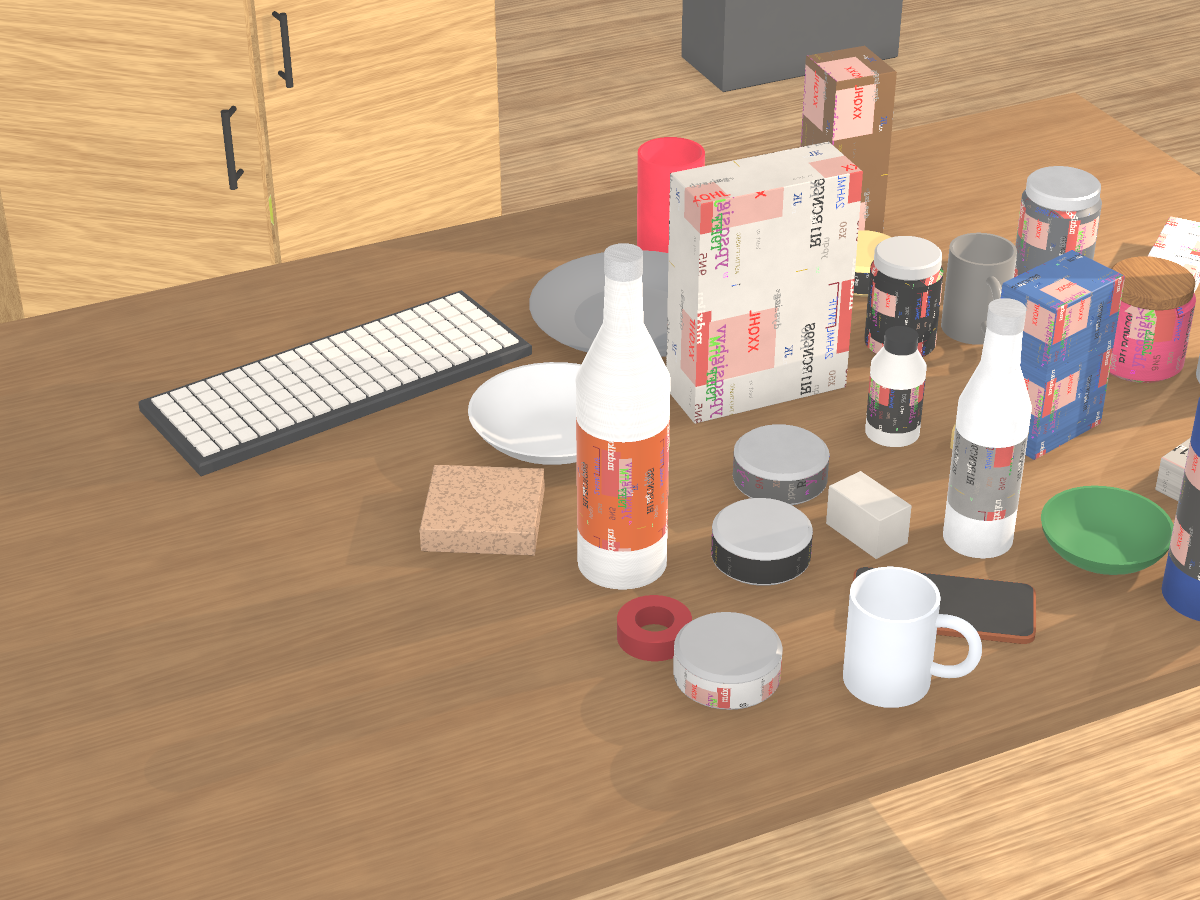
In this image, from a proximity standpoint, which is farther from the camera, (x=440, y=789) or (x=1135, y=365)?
(x=1135, y=365)

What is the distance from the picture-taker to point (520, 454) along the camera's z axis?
1.832m

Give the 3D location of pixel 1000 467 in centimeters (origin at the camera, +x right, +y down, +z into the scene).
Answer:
(33.2, 1.4, 170.6)

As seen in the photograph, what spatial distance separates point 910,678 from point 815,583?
16.6cm

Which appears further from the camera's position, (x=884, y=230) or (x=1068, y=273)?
(x=884, y=230)

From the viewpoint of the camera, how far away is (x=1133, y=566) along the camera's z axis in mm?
1706

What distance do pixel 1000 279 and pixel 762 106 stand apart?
7.616 feet

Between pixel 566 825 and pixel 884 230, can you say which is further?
pixel 884 230

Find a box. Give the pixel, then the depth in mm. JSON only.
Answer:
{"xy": [868, 514], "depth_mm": 1744}

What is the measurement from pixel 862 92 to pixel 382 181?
1.256 metres

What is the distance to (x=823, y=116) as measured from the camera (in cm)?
214.4

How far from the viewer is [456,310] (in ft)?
6.776

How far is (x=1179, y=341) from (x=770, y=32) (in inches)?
96.51

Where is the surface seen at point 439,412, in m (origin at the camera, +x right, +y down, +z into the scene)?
(-0.152, -0.035, 1.945)

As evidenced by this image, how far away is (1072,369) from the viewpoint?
184.9 centimetres

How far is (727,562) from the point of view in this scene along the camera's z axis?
5.667ft

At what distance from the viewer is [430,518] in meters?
1.767

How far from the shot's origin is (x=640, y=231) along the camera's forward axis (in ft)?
7.145
